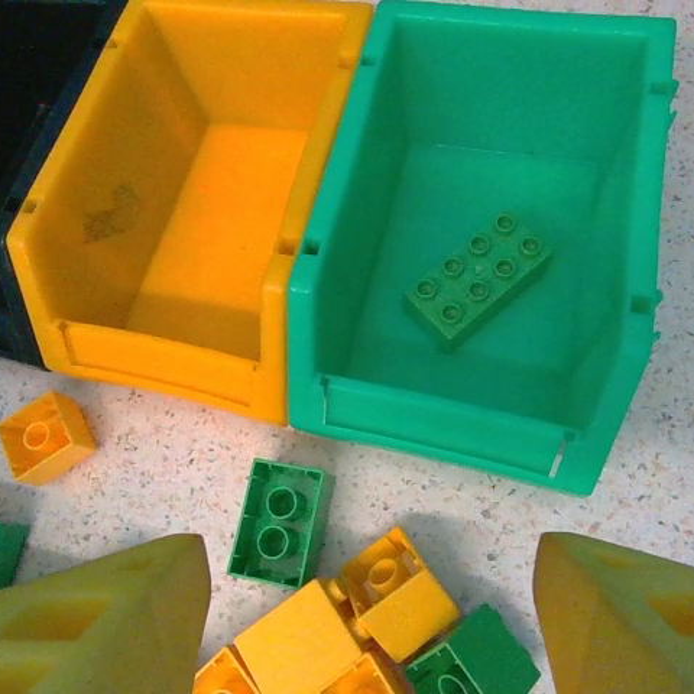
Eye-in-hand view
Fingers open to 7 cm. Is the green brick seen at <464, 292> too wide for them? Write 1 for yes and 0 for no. 0
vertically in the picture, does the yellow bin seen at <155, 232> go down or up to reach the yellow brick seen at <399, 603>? Down
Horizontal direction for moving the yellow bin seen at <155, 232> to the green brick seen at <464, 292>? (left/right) Right
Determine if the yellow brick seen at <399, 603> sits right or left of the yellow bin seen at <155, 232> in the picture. Right
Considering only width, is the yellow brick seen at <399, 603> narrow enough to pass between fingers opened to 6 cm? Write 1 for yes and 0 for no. 1
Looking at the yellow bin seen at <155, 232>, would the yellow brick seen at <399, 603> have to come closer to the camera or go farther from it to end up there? Farther
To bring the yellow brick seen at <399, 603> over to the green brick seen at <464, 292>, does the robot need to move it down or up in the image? Up
